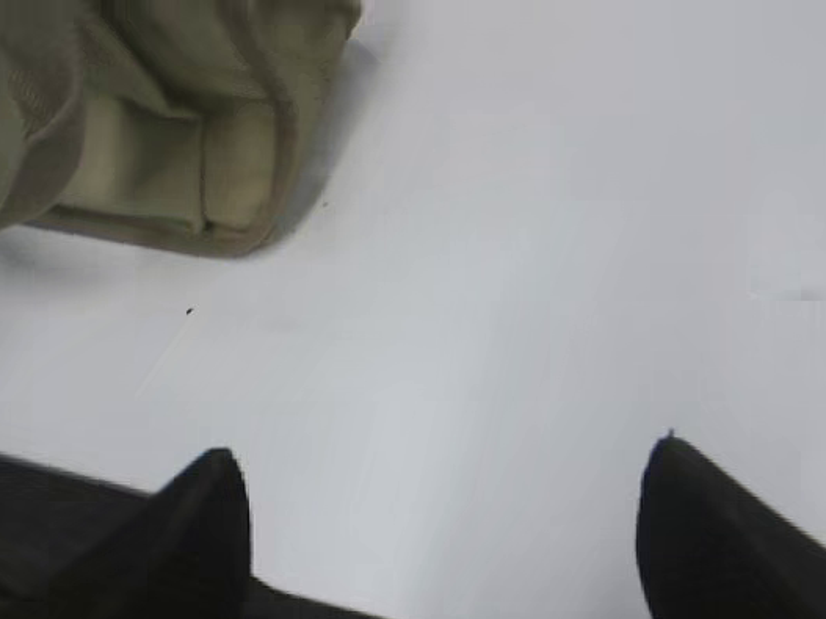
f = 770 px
Input: How far ahead, along the approach direction, is the bag @ (138, 110) from the gripper fingers? [cm] Use a full sentence.
Output: The forward offset of the bag @ (138, 110) from the gripper's fingertips along the gripper's axis is 20.9 centimeters.
Input: Vertically, in the tool's frame, how far is it from the tool tip's line to the bag @ (138, 110)? [cm] Use a full sentence.
Output: The up/down move of the end effector in its own frame that lines it up with the bag @ (138, 110) is 3.4 centimeters up.
Input: Lateral offset direction of the bag @ (138, 110) relative to the TCP: left or right? Use a full sentence.
Output: To reach the bag @ (138, 110), the hand has to go left.
